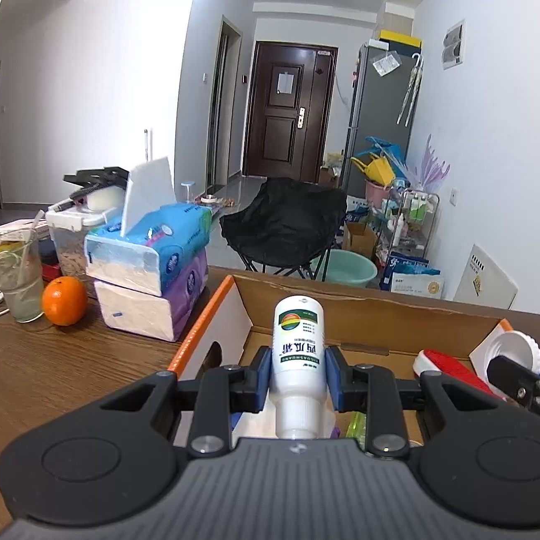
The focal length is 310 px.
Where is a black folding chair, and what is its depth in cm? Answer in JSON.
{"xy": [284, 224], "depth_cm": 159.5}
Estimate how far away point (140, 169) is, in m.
0.274
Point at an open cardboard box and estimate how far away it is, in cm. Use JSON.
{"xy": [342, 297], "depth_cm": 32.8}
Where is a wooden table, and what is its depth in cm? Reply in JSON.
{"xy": [52, 374], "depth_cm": 24.1}
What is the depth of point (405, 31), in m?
2.443
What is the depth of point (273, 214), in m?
1.615
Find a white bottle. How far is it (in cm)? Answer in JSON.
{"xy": [298, 327], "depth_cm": 14.4}
